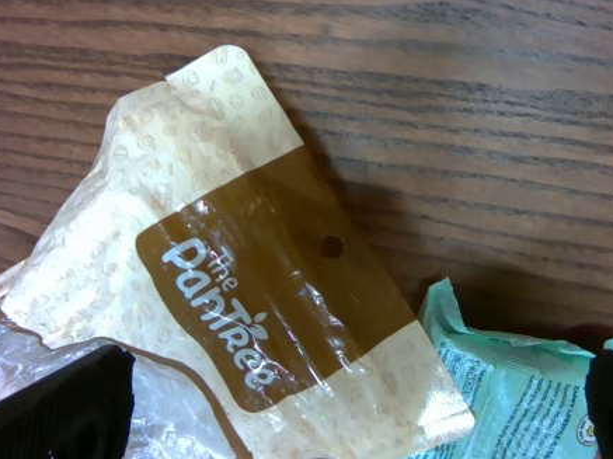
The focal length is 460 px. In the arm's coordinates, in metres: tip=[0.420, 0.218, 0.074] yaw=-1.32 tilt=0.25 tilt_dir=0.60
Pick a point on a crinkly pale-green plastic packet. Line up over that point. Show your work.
Crinkly pale-green plastic packet: at (518, 374)
Spot straight below the gripper: (384, 278)
Error right in the image ≈ 0.042 m
Error up in the image ≈ -0.028 m
Image right, in the arm's axes = (cos(yaw), sin(yaw)) = (cos(-1.32), sin(-1.32)) = (0.248, -0.969)
Image up, in the arm's axes = (-sin(yaw), cos(yaw)) = (0.969, 0.248)
Move = error right × image right + error up × image up = 0.042 × (0.248, -0.969) + (-0.028) × (0.969, 0.248) = (-0.017, -0.048) m
New position = tip + move = (0.420, 0.218) + (-0.017, -0.048) = (0.403, 0.170) m
Distance to move = √((-0.017)² + (-0.048)²) = 0.051 m
Already lined up (within 0.02 m)? 0.051 ≥ 0.02, so no
